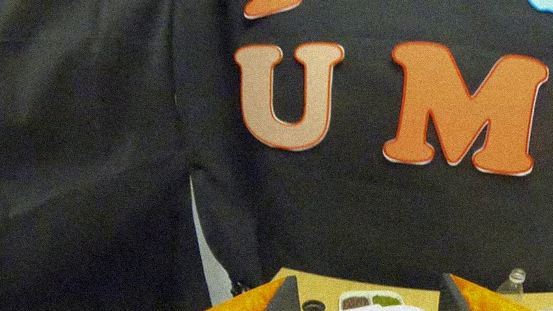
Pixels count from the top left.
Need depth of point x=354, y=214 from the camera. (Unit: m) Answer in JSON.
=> {"result_m": 0.738}
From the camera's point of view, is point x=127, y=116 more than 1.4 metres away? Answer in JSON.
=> {"result": false}
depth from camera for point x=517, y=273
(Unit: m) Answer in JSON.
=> {"result_m": 0.357}
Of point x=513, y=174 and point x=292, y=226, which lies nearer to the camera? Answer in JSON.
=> {"result": "point x=513, y=174"}
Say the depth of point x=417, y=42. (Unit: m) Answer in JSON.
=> {"result_m": 0.560}
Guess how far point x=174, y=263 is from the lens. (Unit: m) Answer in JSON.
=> {"result_m": 0.928}
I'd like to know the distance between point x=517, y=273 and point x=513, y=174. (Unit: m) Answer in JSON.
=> {"result_m": 0.278}
